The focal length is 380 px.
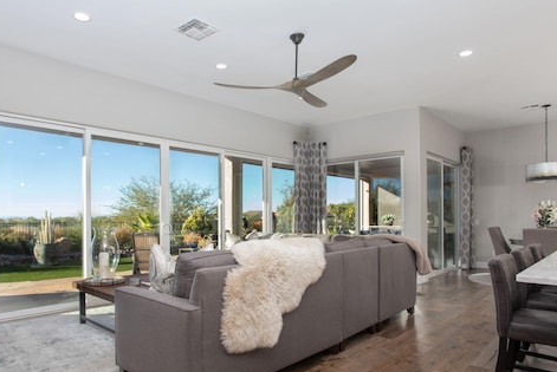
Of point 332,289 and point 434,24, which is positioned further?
point 434,24

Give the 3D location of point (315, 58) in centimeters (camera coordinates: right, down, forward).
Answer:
(38, -137, 419)

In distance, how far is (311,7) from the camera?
10.5ft

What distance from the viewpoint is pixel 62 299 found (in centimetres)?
417

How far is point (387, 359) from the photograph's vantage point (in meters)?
2.89

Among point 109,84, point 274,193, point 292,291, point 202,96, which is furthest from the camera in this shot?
point 274,193

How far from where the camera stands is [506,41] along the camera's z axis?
3.93 metres

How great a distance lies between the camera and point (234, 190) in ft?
20.6

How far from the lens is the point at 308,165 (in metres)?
7.25

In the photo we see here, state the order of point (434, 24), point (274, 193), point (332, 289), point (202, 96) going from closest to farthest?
1. point (332, 289)
2. point (434, 24)
3. point (202, 96)
4. point (274, 193)

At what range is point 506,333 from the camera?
6.89ft

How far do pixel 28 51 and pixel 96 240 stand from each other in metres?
2.11

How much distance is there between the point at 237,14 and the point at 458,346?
11.0 feet

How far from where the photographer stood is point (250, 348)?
6.91 feet

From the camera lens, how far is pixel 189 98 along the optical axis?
5454 millimetres

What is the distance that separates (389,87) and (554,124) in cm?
426

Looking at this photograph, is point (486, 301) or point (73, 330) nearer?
point (73, 330)

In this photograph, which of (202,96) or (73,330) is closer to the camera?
(73,330)

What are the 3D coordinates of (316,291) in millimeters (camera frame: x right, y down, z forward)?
(267, 761, 2709)

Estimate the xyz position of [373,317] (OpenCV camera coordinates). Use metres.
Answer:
(0.85, 1.20, 3.44)

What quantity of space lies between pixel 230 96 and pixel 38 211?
2917mm

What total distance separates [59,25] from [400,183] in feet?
16.8

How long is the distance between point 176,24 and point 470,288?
17.2 ft
